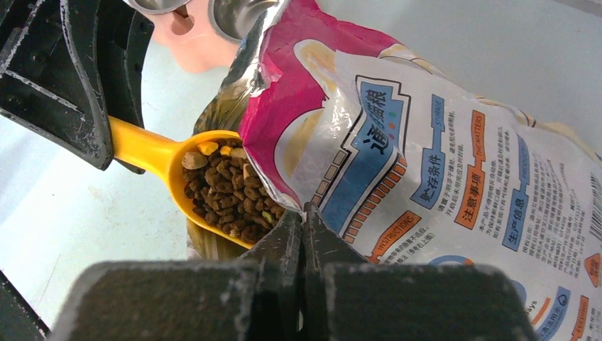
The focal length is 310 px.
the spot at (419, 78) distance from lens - 17.6 cm
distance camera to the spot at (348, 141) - 14.1 cm
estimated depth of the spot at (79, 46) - 18.1 cm
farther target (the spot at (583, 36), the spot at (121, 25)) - The spot at (583, 36)
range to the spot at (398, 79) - 17.0 cm
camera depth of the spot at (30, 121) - 18.3 cm
